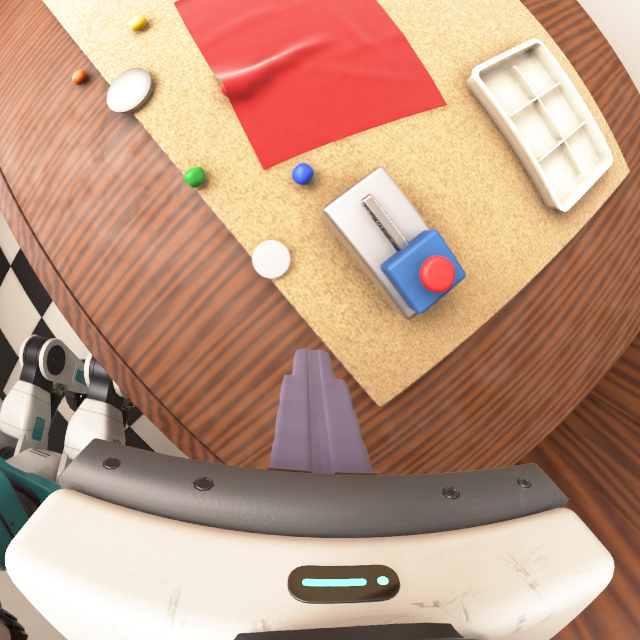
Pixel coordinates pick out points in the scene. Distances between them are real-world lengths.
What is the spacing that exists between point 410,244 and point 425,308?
0.178ft

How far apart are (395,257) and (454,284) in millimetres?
55

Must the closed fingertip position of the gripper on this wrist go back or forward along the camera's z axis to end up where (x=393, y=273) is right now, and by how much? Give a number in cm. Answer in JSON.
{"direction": "forward", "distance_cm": 4.3}

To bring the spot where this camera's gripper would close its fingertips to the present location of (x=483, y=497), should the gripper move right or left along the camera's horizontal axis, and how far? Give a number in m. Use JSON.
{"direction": "right", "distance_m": 0.046}

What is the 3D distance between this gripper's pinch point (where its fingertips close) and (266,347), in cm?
16.2

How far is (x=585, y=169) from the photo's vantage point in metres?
0.306

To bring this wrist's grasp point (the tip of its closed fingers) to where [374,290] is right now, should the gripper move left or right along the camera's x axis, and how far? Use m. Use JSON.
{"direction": "right", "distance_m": 0.063}

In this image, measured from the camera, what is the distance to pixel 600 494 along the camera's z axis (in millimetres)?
376

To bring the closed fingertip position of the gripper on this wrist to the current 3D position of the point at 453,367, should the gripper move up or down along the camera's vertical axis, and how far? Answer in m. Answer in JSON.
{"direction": "down", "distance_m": 0.029}

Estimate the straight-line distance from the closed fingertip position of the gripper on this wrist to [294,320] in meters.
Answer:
0.151

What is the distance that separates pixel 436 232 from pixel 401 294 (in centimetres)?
6.0

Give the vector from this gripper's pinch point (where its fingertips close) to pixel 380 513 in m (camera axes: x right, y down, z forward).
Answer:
(0.019, 0.012, -0.145)

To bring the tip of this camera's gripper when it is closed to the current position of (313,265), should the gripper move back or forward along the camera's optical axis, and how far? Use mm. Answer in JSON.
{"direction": "forward", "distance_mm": 121}

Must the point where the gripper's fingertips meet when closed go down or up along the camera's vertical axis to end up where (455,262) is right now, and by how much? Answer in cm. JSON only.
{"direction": "up", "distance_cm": 7.7}

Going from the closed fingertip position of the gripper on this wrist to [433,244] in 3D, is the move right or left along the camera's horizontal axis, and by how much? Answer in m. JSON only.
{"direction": "right", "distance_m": 0.097}

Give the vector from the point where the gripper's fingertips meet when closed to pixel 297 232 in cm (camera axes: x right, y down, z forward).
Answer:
(-1.7, -11.8, 11.2)

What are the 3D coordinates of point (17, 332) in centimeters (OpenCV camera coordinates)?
(-136.3, 5.6, 101.3)

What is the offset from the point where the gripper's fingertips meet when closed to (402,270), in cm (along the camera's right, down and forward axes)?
(7.1, -6.9, 4.3)

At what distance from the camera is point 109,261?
1.069 feet

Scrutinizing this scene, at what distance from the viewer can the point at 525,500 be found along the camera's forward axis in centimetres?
6.2
